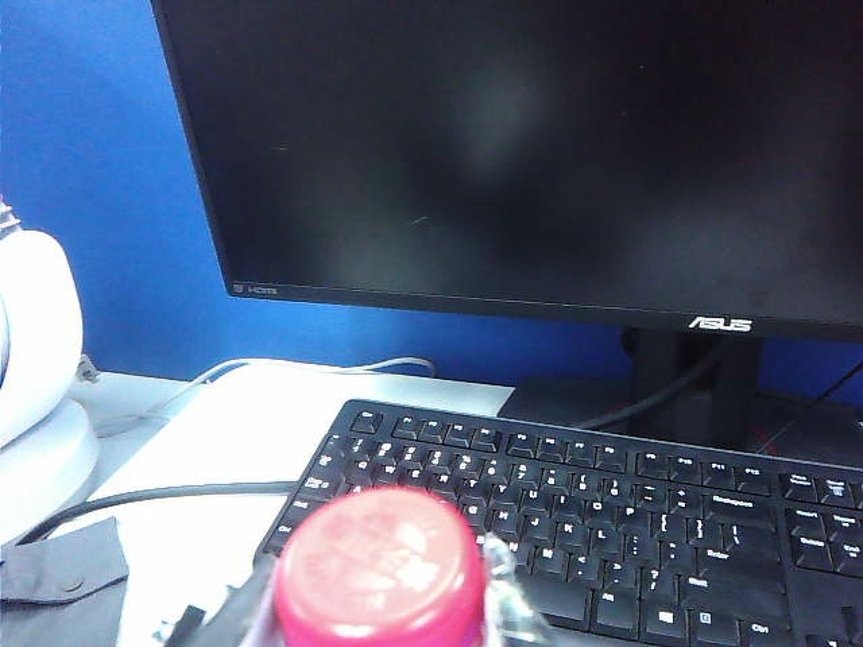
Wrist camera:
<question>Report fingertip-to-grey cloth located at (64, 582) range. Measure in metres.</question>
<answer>0.358 metres.</answer>
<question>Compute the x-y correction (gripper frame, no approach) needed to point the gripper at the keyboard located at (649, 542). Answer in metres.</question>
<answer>Right 0.124 metres and down 0.206 metres.</answer>
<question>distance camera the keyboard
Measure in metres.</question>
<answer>0.347 metres.</answer>
